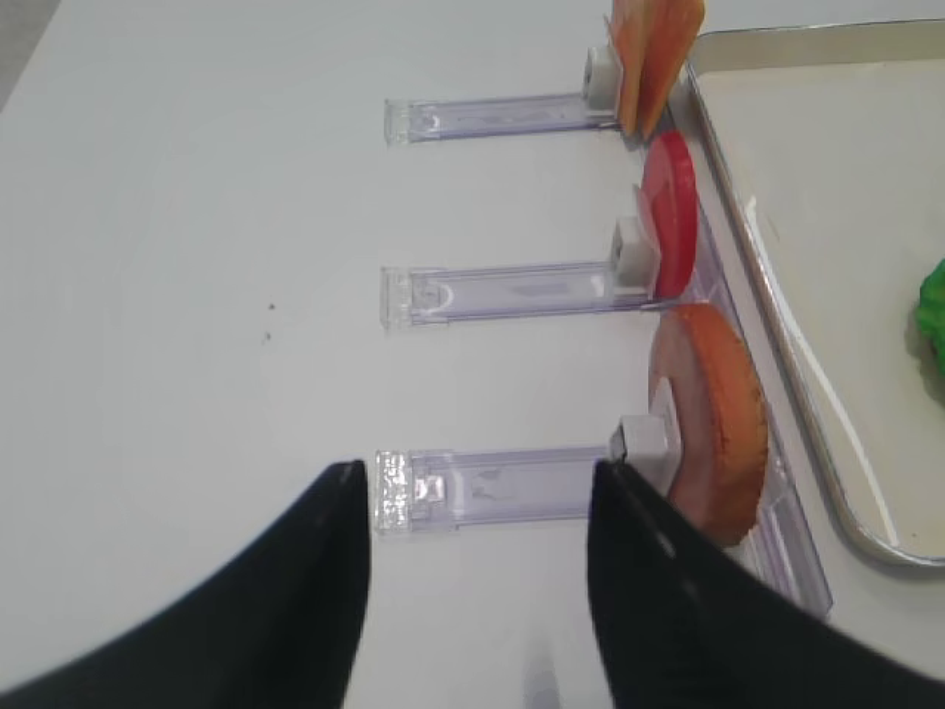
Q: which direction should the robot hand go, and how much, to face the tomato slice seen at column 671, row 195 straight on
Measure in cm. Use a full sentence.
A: To point right at the tomato slice seen at column 671, row 195, I need to shift 9.4 centimetres to the right and 0.1 centimetres up.
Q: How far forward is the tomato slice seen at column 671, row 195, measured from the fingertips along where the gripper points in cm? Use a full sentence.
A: The axial distance from the jaws to the tomato slice seen at column 671, row 195 is 23.5 centimetres.
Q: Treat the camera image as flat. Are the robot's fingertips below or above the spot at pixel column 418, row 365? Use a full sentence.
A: In the camera image, the robot's fingertips are below the spot at pixel column 418, row 365.
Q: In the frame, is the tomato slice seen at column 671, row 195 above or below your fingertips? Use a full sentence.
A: The tomato slice seen at column 671, row 195 appears above the fingertips in the frame.
